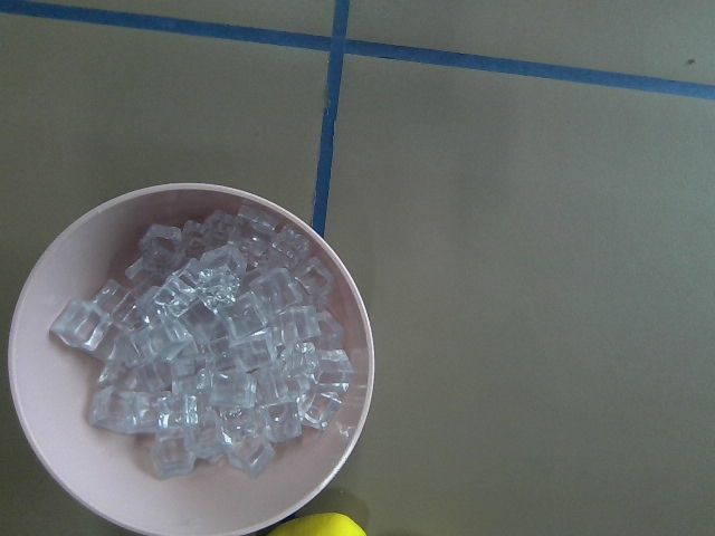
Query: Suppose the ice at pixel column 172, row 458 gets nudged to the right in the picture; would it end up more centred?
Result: yes
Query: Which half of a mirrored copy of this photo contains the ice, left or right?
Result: right
